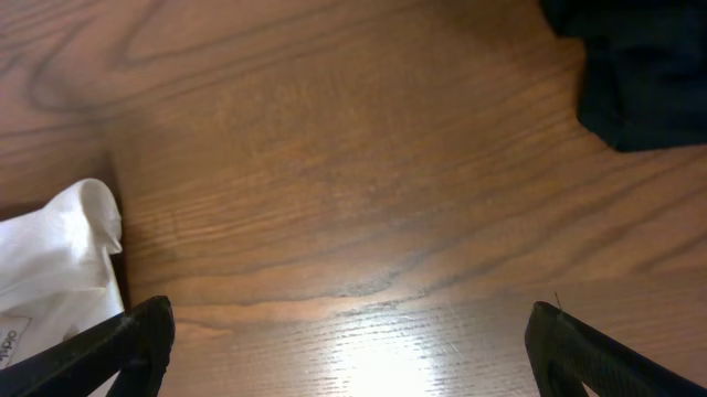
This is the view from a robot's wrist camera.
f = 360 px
The gap between the jaw tips and the white cloth seen at 60,292 is about 31 cm.
The gap between the jaw tips and the black garment seen at 644,34 is about 21 cm.
